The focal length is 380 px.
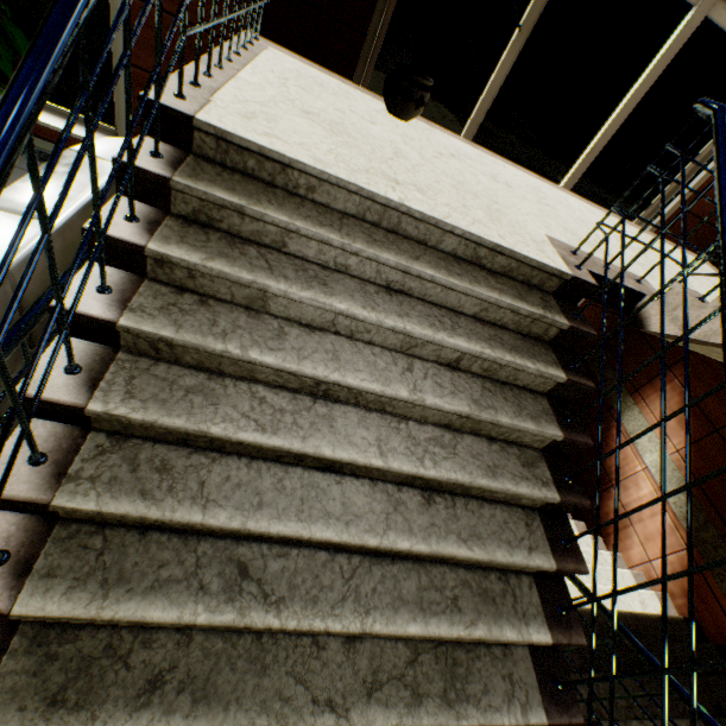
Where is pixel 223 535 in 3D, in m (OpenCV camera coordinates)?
(-0.59, 0.73, 1.61)

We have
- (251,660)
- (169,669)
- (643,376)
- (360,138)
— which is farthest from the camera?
(643,376)

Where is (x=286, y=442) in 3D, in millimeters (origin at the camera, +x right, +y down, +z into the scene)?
(-325, 340, 1630)

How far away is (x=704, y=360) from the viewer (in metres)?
4.72

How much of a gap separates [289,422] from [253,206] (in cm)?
101

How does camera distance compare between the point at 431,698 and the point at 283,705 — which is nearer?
the point at 283,705

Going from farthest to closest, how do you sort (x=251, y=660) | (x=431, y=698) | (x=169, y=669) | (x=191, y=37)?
(x=191, y=37), (x=431, y=698), (x=251, y=660), (x=169, y=669)

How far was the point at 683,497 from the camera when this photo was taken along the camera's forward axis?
4.52 m

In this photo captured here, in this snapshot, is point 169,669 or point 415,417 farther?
point 415,417

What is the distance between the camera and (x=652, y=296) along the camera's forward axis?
6.44ft

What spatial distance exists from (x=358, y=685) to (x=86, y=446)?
1.49m

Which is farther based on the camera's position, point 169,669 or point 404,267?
point 404,267

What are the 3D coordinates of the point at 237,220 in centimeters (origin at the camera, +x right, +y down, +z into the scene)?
(-60, -68, 182)

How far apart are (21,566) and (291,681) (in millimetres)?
1083

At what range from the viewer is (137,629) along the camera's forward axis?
4.78 ft

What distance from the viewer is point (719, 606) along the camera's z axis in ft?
13.1

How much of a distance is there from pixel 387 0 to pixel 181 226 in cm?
302

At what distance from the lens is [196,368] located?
1700 millimetres

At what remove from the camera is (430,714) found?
5.35 ft

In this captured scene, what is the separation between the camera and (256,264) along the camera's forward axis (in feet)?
5.85

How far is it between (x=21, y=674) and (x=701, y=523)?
5.89 meters

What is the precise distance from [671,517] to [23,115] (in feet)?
20.9

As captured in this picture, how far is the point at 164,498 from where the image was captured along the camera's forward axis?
4.82 feet
